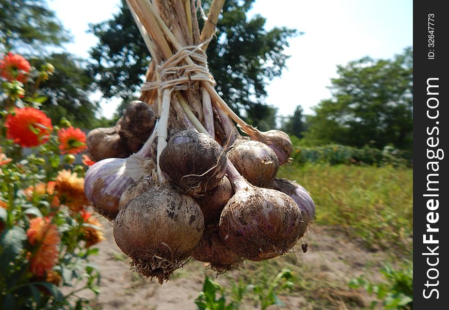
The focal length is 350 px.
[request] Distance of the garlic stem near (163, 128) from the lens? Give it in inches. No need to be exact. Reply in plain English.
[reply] From the lens, the garlic stem near (163, 128) is about 8in away.
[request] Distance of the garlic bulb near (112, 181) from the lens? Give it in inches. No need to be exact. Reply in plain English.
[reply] From the lens, the garlic bulb near (112, 181) is about 9in away.
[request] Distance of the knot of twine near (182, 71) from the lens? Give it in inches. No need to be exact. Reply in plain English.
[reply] From the lens, the knot of twine near (182, 71) is about 9in away.
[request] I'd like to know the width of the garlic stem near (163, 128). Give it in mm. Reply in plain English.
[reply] Side to side, the width of the garlic stem near (163, 128) is about 6mm.
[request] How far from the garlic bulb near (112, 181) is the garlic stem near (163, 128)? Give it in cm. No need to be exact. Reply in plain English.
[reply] The garlic stem near (163, 128) and the garlic bulb near (112, 181) are 5cm apart.
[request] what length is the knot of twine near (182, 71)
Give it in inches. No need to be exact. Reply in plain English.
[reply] The length of the knot of twine near (182, 71) is about 2in.
